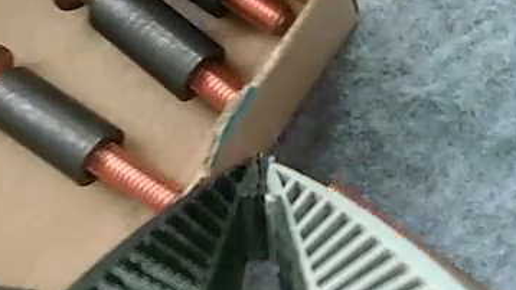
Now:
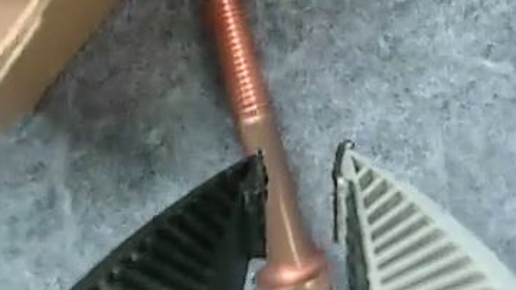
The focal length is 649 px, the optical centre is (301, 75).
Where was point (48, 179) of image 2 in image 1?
out of view
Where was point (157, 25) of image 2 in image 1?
out of view
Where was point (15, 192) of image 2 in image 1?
out of view
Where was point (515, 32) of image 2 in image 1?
out of view
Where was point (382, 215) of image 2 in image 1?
on the gripper
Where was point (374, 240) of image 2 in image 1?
on the gripper
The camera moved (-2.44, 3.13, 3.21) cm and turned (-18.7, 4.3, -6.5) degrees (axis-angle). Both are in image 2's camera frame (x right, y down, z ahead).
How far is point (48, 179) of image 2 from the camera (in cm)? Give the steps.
Same point in image 1: out of view, so can't triangulate
Depth by eye ≈ 16.7 cm
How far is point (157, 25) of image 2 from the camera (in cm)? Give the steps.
Same point in image 1: out of view, so can't triangulate
Depth by eye ≈ 15.9 cm
